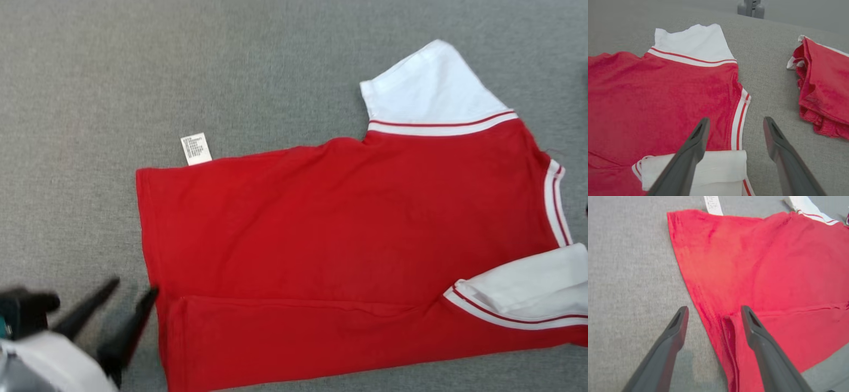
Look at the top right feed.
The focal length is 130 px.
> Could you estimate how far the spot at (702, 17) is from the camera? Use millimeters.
339 mm, roughly.
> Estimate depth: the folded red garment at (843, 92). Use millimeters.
Close to 156 mm.
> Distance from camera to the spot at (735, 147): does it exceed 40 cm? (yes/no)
no
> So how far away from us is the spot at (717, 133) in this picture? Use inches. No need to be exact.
8 in.
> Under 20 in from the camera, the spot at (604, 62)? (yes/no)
yes
